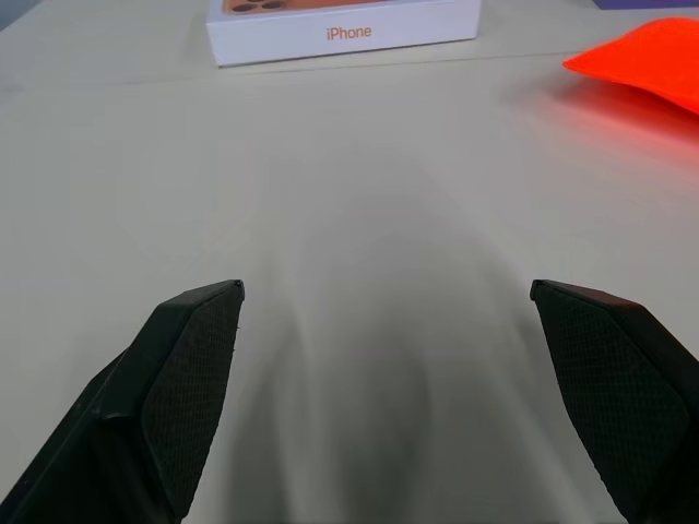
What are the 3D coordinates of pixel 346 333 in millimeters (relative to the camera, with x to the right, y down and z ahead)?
(-1, 22, 136)

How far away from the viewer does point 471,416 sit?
115 millimetres

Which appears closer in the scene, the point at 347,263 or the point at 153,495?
the point at 153,495

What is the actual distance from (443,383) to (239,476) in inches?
2.35

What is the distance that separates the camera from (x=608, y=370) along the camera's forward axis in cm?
7.3

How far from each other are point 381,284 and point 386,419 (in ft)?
0.155

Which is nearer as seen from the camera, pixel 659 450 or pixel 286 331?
pixel 659 450

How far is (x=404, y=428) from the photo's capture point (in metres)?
0.115

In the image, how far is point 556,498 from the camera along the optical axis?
9.9cm

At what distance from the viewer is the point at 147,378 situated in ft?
0.200

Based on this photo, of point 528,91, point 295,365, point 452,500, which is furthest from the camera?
point 528,91

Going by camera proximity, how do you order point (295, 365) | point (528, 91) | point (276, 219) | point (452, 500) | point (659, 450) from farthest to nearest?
point (528, 91), point (276, 219), point (295, 365), point (452, 500), point (659, 450)

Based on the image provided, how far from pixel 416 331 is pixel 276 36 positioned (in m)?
0.241

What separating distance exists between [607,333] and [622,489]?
25 mm

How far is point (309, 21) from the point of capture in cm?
28.3

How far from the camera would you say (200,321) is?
0.250 feet

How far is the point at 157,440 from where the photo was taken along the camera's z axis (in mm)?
61

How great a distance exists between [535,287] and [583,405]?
0.031 m

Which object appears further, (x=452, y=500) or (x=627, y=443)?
(x=452, y=500)

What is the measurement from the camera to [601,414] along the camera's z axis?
0.075 meters

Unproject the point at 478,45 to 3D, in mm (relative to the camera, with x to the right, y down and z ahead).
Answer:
(89, -151, 295)

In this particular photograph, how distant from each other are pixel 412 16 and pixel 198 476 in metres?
0.302

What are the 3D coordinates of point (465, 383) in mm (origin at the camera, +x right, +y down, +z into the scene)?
(33, 34, 122)
